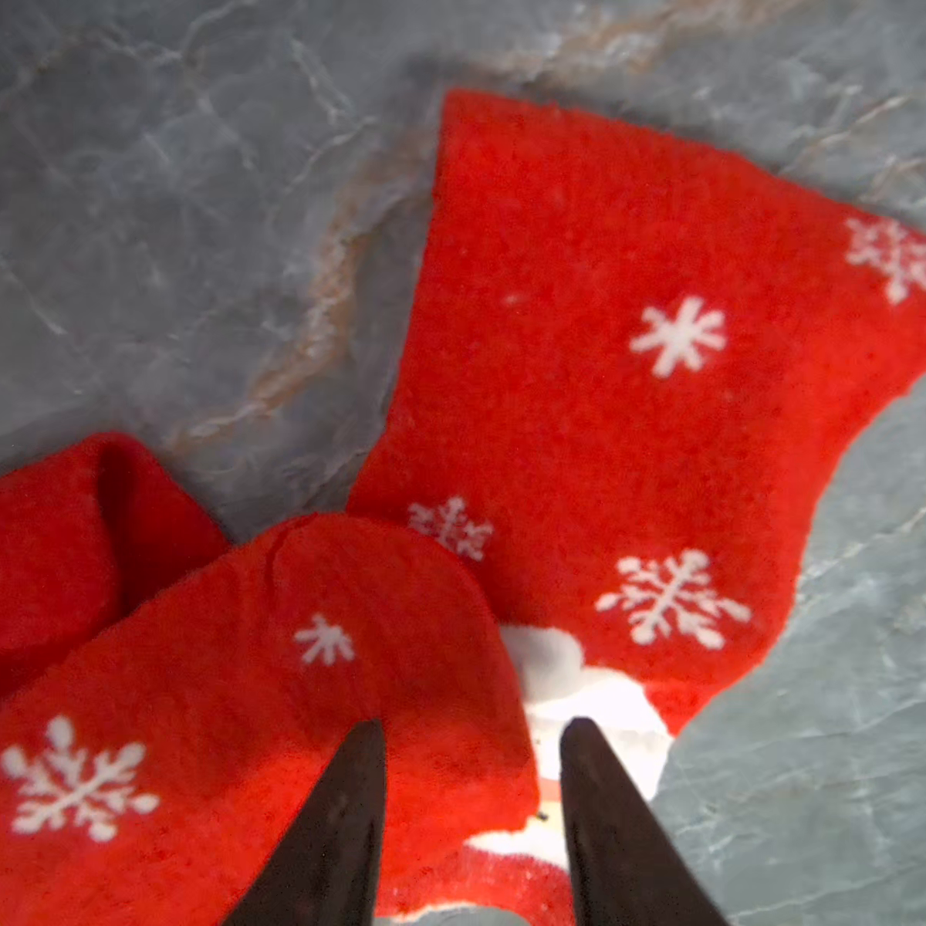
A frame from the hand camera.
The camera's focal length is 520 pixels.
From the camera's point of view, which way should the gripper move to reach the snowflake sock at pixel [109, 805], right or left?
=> left
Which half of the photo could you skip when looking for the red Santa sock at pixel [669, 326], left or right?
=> left
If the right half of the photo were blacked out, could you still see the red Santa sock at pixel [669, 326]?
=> no
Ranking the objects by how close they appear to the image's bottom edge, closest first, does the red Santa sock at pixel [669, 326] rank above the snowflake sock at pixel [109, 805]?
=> no
